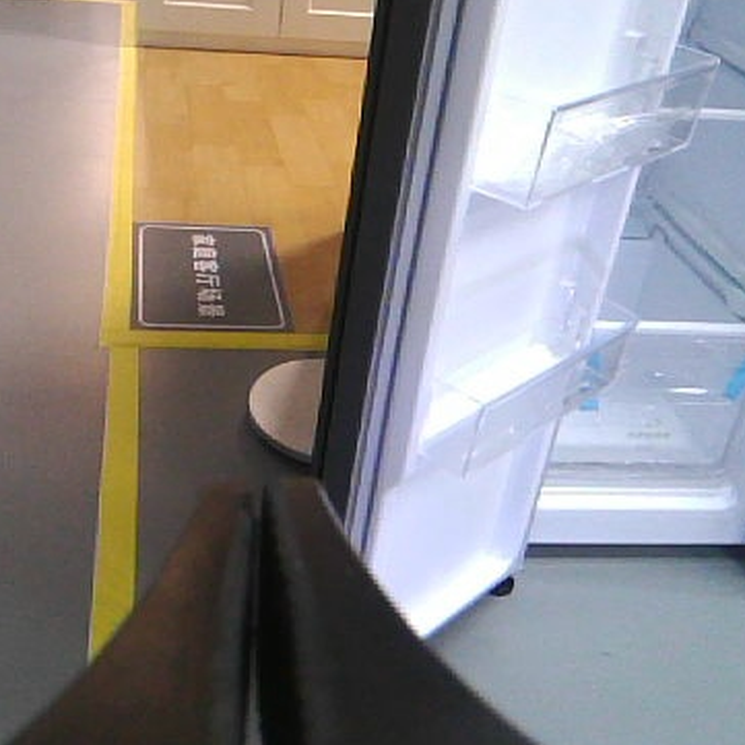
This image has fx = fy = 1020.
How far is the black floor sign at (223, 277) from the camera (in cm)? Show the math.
True span ≈ 29.2 cm
Opposite edges: (136, 274), (278, 279)
Span in pixels = √((278 − 136)² + (279 − 274)²) = 142 px
Depth = focal length × true span ÷ span in pixels = 1020 × 29.2 ÷ 142 = 209.7 cm
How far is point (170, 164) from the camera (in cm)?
260.2
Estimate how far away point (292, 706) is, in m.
0.085
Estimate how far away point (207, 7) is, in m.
3.574
